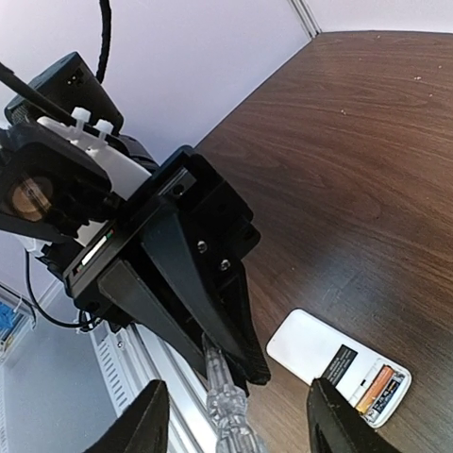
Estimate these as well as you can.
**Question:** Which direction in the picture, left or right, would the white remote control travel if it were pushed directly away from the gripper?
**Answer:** right

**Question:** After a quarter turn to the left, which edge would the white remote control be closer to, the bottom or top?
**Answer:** top

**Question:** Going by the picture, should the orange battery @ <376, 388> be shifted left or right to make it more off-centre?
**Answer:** right

